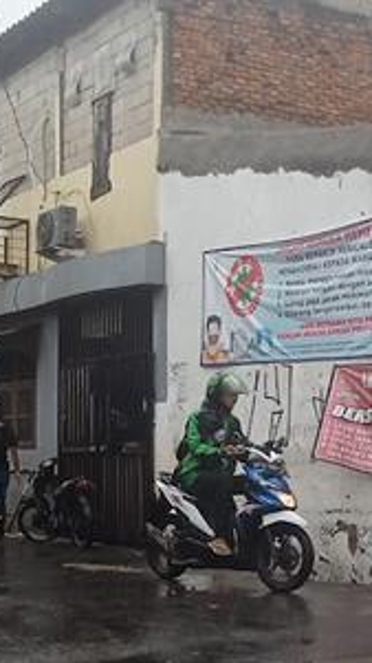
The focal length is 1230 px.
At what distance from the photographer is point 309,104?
1554 centimetres

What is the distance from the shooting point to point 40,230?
53.5ft

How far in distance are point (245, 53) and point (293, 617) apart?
8.03m

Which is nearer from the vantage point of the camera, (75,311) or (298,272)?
(298,272)

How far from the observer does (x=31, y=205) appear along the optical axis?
57.9 ft

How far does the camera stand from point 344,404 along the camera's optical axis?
1168cm

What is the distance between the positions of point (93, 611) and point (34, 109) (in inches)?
390

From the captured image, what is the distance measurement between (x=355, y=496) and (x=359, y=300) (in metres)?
1.83

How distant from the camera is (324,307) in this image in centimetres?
1195

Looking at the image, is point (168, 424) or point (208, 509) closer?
point (208, 509)

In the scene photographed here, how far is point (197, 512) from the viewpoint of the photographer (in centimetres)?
1085

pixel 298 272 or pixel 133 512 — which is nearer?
pixel 298 272

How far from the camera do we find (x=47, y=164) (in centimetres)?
1736

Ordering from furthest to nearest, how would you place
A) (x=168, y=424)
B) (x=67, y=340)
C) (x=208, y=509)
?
(x=67, y=340)
(x=168, y=424)
(x=208, y=509)

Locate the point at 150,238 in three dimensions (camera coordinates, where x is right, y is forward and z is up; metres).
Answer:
(-0.41, 14.37, 1.07)

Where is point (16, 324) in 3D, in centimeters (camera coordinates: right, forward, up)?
(-242, 1751, 9)

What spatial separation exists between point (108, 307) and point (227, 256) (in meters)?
2.58

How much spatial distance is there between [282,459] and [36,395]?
21.0 ft

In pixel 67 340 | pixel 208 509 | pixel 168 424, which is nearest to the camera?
pixel 208 509

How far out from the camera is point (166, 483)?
1125cm

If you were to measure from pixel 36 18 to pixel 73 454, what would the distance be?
5937mm

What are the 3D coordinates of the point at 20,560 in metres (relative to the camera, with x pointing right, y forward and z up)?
(-1.83, 13.42, -2.54)

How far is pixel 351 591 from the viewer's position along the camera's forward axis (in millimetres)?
10840
